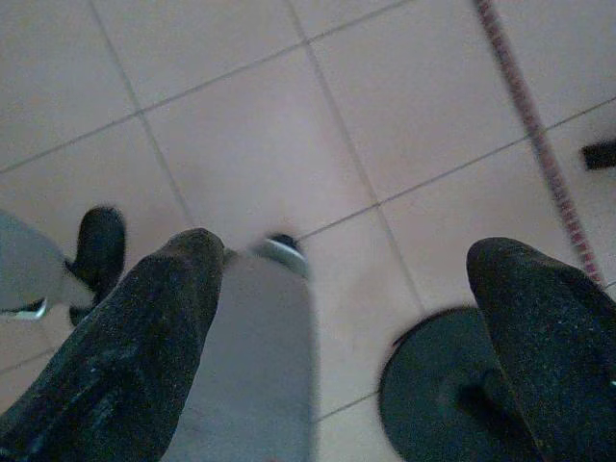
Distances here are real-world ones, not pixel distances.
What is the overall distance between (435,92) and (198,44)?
400 millimetres

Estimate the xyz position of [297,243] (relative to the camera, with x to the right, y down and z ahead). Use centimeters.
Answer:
(-1.8, 2.8, 66.0)

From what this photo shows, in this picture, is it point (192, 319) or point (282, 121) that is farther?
point (282, 121)

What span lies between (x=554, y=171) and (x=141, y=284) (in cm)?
77.0

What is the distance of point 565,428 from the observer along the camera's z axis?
2.53 inches

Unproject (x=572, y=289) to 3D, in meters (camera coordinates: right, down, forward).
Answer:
(0.046, 0.011, 0.067)

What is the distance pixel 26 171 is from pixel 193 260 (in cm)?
71.0

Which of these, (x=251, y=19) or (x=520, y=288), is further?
(x=251, y=19)

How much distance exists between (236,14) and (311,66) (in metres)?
0.15

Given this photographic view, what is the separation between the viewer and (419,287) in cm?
67.2

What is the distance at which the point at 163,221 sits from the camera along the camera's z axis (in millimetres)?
646

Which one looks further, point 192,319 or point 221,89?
point 221,89

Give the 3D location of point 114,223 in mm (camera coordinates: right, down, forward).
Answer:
(-313, -5, 627)

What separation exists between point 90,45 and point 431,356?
0.77 m

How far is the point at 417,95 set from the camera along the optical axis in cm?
65.4

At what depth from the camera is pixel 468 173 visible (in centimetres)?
66.6

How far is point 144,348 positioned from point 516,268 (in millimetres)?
72

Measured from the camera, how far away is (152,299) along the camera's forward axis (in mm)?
66

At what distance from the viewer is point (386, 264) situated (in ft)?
2.19

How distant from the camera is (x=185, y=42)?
63.2 cm

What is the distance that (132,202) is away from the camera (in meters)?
0.64
